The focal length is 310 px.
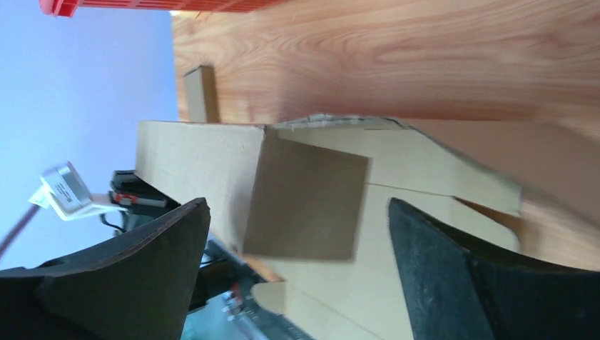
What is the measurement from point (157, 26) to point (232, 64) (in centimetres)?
32.5

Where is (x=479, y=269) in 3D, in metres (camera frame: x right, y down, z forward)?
(0.042, 0.023, 0.071)

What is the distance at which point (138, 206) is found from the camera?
0.311 m

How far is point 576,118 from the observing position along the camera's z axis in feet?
0.655

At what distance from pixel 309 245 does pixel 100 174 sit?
710 mm

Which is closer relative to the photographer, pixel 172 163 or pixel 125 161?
pixel 172 163

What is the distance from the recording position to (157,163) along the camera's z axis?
10.68 inches

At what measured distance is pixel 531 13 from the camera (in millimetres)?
208

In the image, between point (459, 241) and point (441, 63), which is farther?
point (441, 63)

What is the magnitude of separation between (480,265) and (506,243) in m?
0.213

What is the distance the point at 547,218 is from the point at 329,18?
0.277 m

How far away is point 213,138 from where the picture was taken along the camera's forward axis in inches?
7.02

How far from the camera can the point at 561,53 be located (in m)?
0.200

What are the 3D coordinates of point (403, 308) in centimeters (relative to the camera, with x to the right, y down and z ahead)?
(11.0, 14.7, 32.5)

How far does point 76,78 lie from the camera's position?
0.622m

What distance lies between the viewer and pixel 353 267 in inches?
14.61

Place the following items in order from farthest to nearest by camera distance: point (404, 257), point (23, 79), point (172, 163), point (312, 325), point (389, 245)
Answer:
1. point (23, 79)
2. point (312, 325)
3. point (389, 245)
4. point (172, 163)
5. point (404, 257)

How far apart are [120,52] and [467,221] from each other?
73.4 centimetres

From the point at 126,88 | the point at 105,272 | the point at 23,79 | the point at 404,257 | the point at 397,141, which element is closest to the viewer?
the point at 105,272

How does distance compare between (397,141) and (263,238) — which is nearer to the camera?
(263,238)

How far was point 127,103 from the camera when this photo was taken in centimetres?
69.2

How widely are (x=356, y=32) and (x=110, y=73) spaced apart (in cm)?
58.6

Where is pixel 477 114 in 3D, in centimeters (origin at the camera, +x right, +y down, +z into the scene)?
(14.2, -4.4, 24.3)
